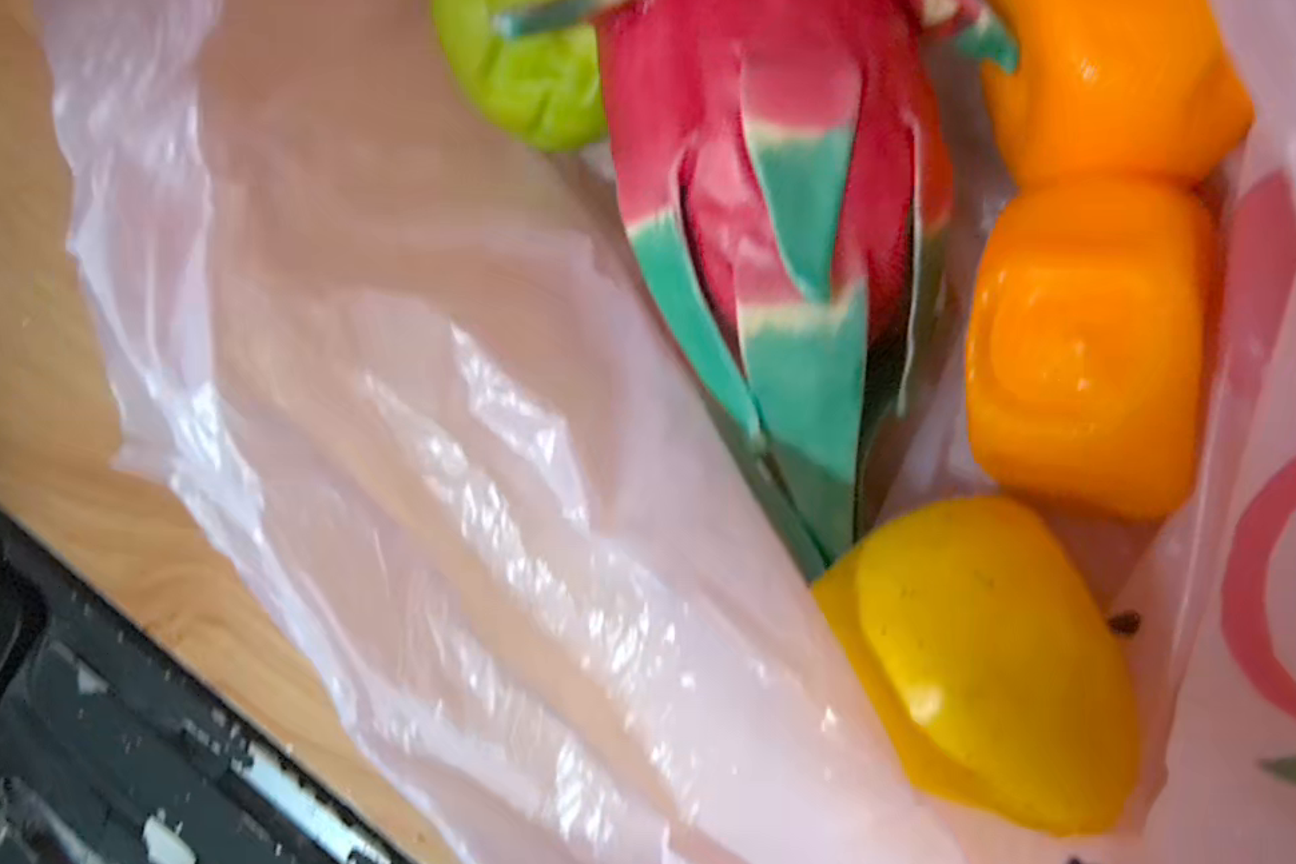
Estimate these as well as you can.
**What gripper opening do I need for the yellow fruit at (963, 617)?
[A] 2 inches [B] 3 inches**
[A]

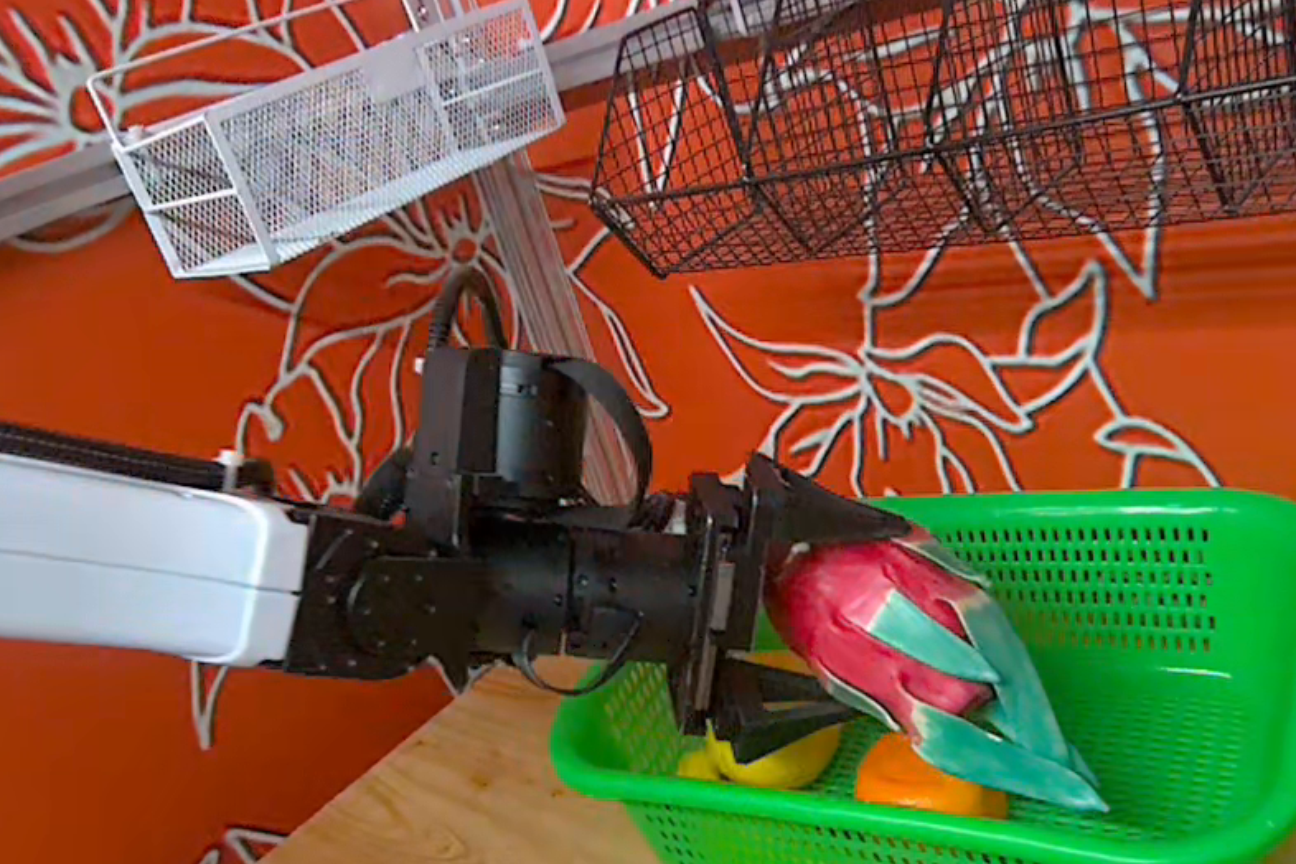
**What gripper opening do I need for the pink-red dragon fruit at (891, 619)? Measure in inches. Roughly is fine.**
3 inches

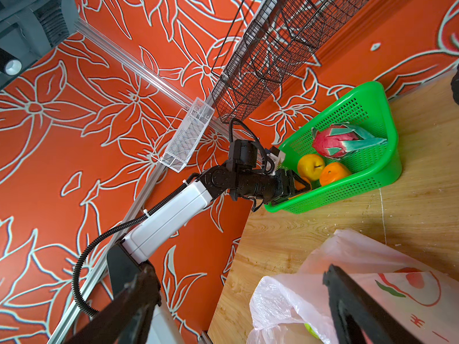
**What gripper opening do I need for the dragon fruit at (345, 138)?
[A] 3 inches [B] 6 inches**
[A]

